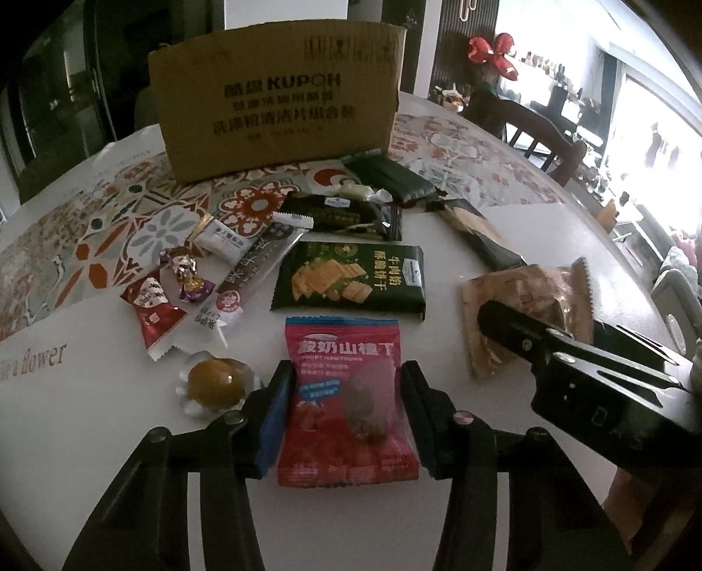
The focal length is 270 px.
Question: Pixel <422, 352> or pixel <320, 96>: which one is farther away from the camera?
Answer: pixel <320, 96>

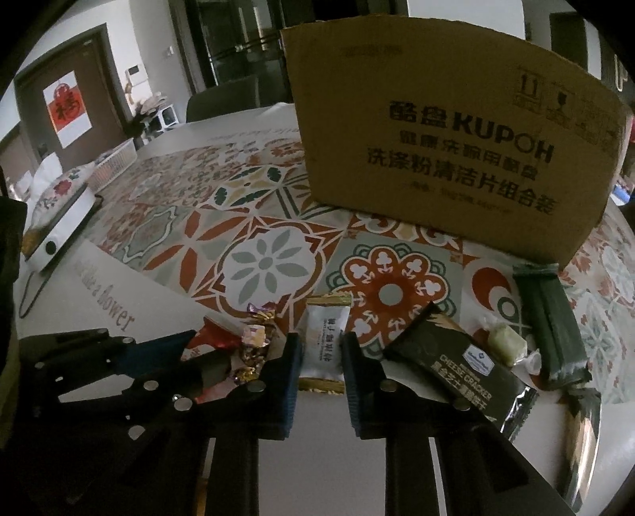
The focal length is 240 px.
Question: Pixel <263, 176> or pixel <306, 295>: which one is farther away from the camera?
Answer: pixel <263, 176>

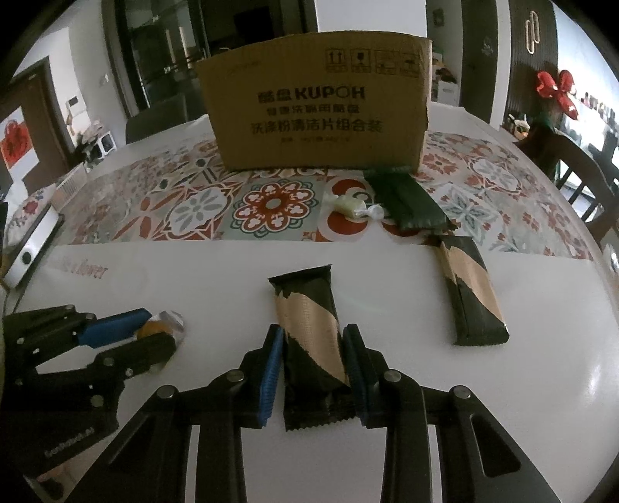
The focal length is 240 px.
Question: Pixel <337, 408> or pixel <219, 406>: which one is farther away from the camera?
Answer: pixel <337, 408>

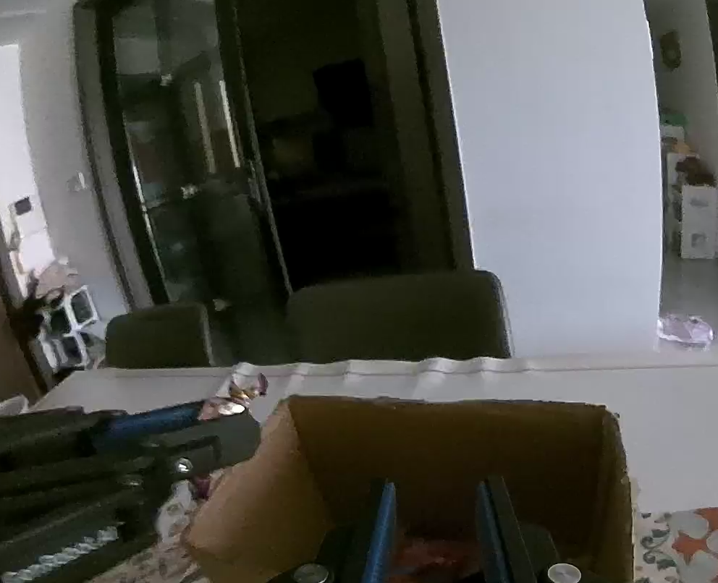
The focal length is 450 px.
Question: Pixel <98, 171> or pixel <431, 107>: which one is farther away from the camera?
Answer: pixel <98, 171>

